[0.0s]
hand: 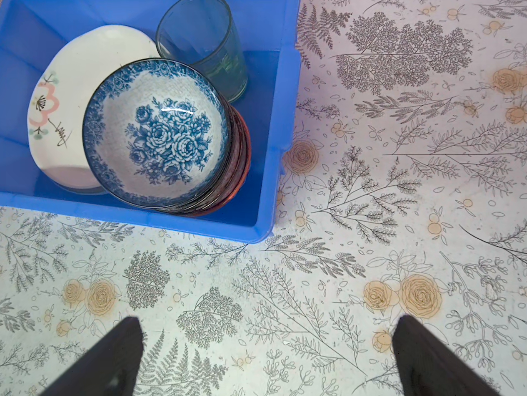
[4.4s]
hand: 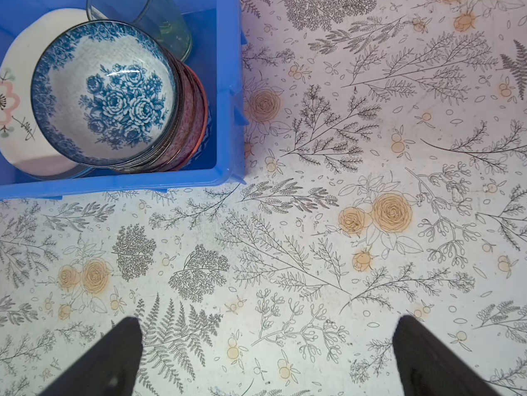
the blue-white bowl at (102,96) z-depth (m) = 0.269
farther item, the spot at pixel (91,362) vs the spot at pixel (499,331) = spot at pixel (499,331)
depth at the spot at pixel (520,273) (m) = 0.265
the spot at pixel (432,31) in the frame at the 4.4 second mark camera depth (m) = 0.295
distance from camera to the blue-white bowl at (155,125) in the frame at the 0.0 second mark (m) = 0.270
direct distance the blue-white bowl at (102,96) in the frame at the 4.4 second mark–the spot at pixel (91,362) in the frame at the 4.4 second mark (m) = 0.259
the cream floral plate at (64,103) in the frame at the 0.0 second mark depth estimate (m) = 0.367
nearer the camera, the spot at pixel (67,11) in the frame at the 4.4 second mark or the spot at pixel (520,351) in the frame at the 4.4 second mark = spot at pixel (520,351) in the frame at the 4.4 second mark
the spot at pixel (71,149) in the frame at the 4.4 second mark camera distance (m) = 0.233
